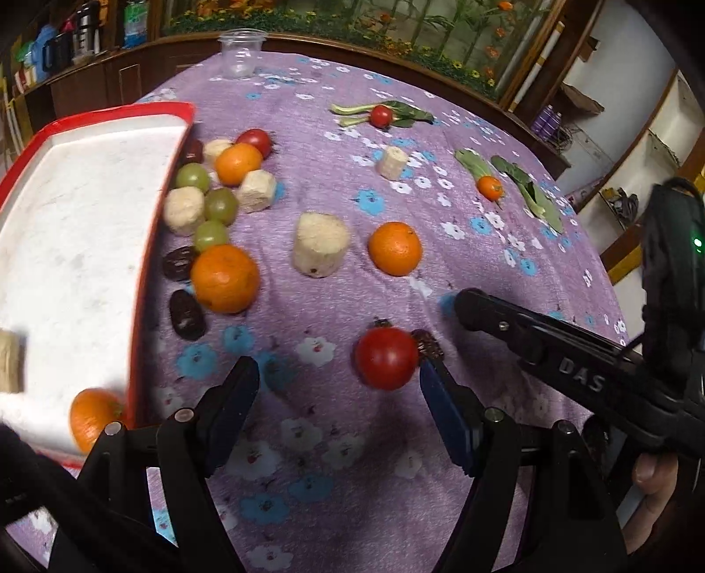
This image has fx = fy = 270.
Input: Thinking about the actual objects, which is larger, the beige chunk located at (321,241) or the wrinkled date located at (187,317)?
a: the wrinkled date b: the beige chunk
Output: b
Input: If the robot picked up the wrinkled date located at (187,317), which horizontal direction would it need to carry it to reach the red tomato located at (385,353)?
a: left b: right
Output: b
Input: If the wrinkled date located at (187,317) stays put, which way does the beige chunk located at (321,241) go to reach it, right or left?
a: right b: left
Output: b
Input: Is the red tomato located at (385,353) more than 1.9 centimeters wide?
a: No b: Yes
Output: b
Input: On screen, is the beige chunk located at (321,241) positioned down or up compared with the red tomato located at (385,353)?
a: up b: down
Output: a
